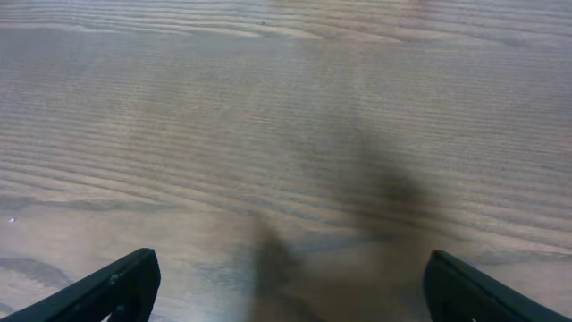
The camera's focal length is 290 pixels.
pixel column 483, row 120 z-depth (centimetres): 22
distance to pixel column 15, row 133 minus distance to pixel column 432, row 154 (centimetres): 4
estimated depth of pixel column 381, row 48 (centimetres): 26
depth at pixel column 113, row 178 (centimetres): 22
